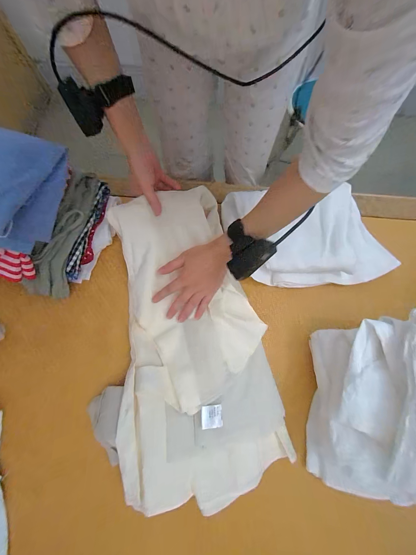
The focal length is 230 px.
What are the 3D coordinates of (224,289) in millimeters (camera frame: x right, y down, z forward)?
(32, 22, 436)

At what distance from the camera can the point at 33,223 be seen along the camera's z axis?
399 millimetres

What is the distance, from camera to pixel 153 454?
1.106 feet

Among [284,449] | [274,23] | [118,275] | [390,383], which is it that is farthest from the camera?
[118,275]

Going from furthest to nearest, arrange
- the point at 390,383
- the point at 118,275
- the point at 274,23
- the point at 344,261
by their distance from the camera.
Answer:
the point at 118,275, the point at 344,261, the point at 390,383, the point at 274,23

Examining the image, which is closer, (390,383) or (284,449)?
(390,383)

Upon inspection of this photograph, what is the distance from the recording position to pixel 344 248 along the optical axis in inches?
17.35

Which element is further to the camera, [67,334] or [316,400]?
[67,334]

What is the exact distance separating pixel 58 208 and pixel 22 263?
4.55 inches

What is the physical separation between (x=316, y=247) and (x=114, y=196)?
45.2 cm

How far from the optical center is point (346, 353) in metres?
0.361

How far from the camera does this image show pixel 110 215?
0.440m

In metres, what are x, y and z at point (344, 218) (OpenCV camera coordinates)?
(0.270, -0.117, 0.454)

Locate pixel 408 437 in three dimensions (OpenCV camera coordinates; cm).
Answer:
(24.2, 19.3, 27.6)

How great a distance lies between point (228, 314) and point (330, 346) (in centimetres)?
18.3

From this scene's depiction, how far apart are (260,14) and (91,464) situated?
2.183 ft

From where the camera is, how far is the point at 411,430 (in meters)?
0.275

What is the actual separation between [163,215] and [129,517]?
0.565 meters

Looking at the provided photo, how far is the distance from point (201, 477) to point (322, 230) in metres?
0.468

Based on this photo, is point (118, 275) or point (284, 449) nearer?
point (284, 449)

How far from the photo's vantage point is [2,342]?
44.2 centimetres

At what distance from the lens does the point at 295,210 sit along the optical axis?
50.1 centimetres

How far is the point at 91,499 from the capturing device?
1.327 feet
